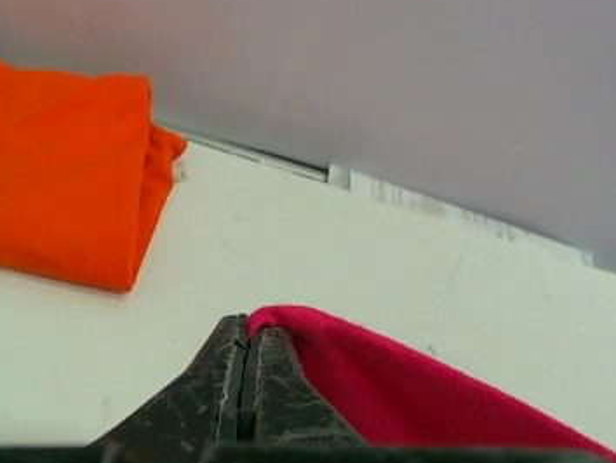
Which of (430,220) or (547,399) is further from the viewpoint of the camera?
(430,220)

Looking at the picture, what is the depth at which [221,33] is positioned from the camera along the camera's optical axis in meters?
0.602

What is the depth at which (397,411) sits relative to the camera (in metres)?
0.144

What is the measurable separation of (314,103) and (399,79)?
0.083m

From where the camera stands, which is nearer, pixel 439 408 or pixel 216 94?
pixel 439 408

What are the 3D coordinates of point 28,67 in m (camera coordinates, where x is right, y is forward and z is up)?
(-0.256, 0.618, 0.150)

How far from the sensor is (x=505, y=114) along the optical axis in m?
0.665

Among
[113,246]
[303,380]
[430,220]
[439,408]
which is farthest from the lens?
[430,220]

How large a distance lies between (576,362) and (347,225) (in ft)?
0.807

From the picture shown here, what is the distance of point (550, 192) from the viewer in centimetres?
73.3

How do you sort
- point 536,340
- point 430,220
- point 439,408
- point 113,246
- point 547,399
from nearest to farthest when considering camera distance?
point 439,408 < point 113,246 < point 547,399 < point 536,340 < point 430,220

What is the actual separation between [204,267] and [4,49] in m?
0.278

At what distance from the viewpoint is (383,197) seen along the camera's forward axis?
0.708 metres

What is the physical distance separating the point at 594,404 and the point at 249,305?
0.320 m

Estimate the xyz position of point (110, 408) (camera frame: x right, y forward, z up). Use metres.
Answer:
(-0.126, 0.425, -0.112)

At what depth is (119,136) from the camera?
1.811 feet

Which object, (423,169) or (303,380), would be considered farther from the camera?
(423,169)

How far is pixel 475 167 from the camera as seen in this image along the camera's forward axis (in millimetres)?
713

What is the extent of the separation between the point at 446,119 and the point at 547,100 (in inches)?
3.68

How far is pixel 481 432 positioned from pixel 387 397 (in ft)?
0.071

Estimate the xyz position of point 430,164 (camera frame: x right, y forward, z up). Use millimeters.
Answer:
(126, 712, 68)

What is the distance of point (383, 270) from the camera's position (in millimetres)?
614

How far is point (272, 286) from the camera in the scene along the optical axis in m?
0.549
